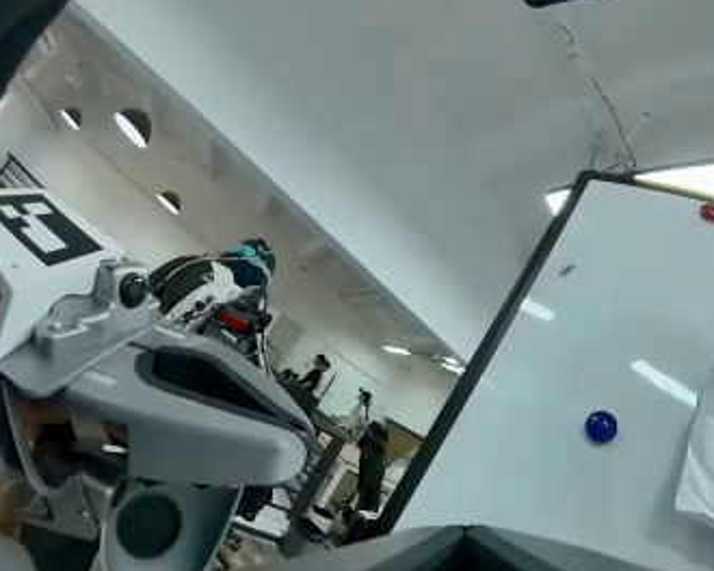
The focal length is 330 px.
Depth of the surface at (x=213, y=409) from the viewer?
Roughly 13.2 centimetres
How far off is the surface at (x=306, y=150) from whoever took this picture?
Roughly 283.7 centimetres
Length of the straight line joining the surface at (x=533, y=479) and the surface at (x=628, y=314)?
Roughly 20.5 centimetres
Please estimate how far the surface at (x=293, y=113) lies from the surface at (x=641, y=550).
Roughly 321.3 centimetres
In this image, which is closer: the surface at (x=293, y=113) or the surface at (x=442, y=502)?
The surface at (x=442, y=502)
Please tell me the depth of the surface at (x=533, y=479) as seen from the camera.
Roughly 22.2 centimetres
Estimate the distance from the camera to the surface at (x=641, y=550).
Roughly 13.2 centimetres
